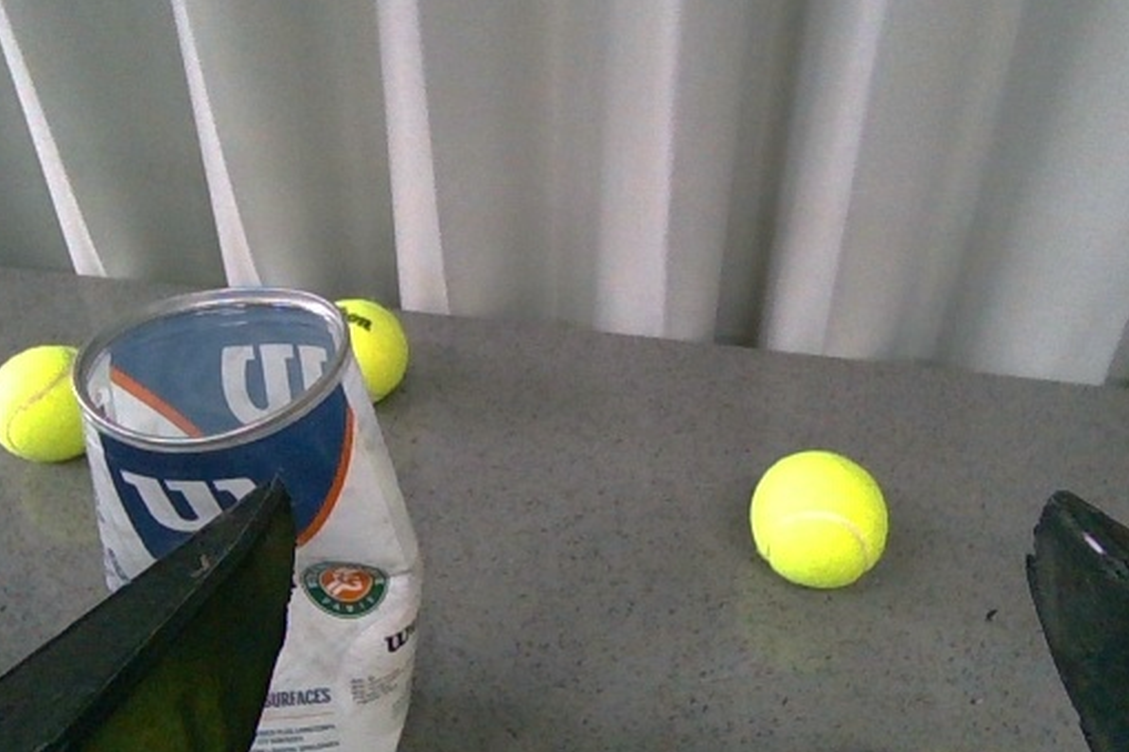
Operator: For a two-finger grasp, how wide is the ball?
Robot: Probably around 2.7 in.
